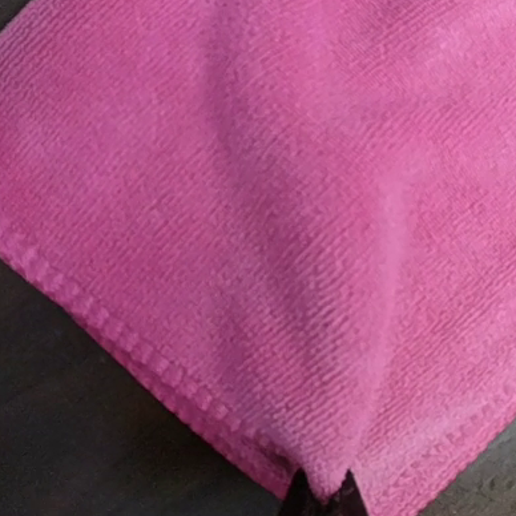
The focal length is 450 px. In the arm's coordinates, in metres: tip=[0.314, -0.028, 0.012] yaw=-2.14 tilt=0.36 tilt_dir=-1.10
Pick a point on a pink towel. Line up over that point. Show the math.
Pink towel: pixel (343, 177)
Going straight down, the gripper lands at: (317, 471)
Offset right in the image ≈ 0.004 m
Offset up in the image ≈ 0.069 m
Image right, in the arm's axes = (cos(yaw), sin(yaw)) = (cos(-2.14), sin(-2.14)) = (-0.539, -0.842)
Image up, in the arm's axes = (-sin(yaw), cos(yaw)) = (0.842, -0.539)
Move = offset right × image right + offset up × image up = 0.004 × (-0.539, -0.842) + 0.069 × (0.842, -0.539) = (0.056, -0.041) m
Goal = tip + move = (0.314, -0.028) + (0.056, -0.041) = (0.370, -0.069) m
Length of the move = √(0.056² + (-0.041)²) = 0.069 m
Lined up before moving (within 0.02 m)? 0.069 ≥ 0.02, so no
